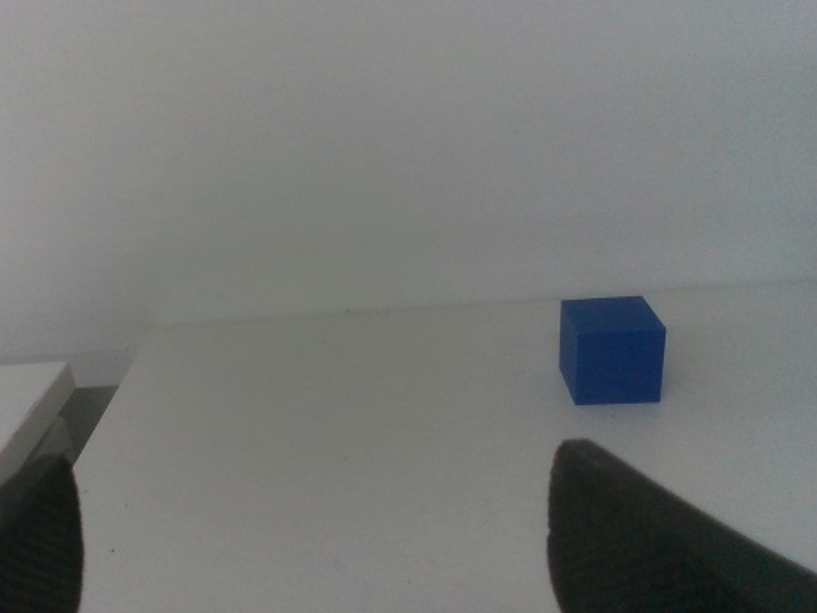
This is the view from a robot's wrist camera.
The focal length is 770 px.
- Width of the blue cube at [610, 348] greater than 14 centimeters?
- no
